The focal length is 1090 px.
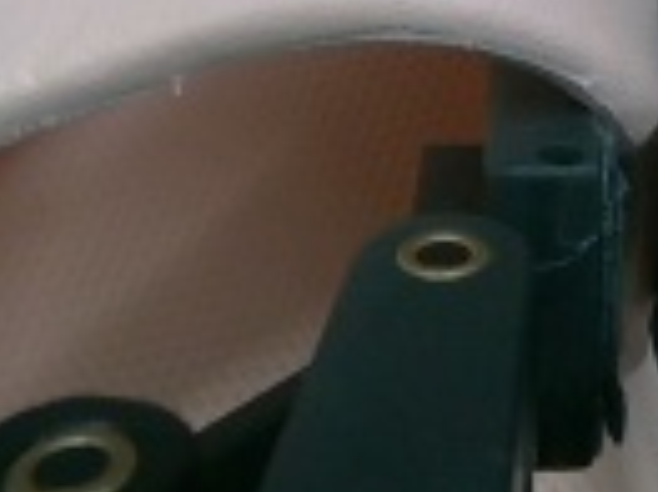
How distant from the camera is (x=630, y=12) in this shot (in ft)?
0.318

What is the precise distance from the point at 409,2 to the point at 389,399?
38mm

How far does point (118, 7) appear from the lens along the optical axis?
0.095 metres

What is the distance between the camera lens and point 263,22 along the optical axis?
0.300ft

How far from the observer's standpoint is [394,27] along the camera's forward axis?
0.092 metres

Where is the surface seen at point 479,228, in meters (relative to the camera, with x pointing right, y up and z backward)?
(0.011, 0.001, -0.081)

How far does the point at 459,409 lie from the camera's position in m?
0.065

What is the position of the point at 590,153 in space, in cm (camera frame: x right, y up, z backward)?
(2.1, 0.7, -8.5)

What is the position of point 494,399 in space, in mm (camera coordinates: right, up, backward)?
(10, -9, -65)

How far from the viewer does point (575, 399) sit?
0.088 meters

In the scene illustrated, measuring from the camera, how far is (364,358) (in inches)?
2.75

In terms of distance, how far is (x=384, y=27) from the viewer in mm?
92

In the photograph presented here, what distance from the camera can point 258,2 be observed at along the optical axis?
92mm

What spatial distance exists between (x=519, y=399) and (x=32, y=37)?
0.054 meters
